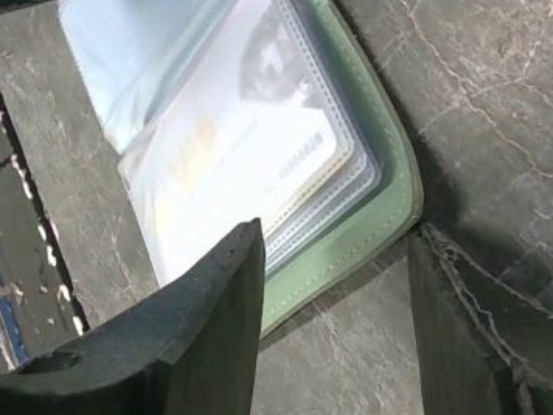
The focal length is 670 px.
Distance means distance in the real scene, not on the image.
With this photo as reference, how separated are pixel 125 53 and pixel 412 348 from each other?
12.7cm

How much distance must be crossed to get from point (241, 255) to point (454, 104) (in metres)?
0.06

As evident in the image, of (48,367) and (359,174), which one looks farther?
(359,174)

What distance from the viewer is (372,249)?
0.15 m

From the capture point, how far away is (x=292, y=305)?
0.570ft

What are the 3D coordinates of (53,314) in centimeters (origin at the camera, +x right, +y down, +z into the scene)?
(-9.4, 4.5, 30.2)

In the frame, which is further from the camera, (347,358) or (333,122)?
(347,358)

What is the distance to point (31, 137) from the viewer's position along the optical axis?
0.974 feet

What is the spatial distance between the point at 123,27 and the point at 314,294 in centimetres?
10.8

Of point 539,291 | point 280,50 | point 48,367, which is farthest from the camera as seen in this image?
point 280,50

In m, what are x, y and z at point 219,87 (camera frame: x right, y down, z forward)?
(-0.015, -0.032, 0.180)

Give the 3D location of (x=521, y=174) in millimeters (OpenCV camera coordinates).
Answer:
(50, -7, 132)

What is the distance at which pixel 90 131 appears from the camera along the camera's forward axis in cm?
25.9

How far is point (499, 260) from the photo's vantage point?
13.8 cm

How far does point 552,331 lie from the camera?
0.276 ft

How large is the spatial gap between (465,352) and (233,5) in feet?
0.40

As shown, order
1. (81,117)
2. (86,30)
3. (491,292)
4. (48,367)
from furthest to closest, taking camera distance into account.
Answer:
(81,117), (86,30), (491,292), (48,367)

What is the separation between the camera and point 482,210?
13.9 cm

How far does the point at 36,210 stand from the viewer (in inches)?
11.89

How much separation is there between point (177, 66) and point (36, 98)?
11.9cm

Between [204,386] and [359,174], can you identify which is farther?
[359,174]

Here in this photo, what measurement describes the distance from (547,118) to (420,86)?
0.03m

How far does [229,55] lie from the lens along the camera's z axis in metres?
0.18
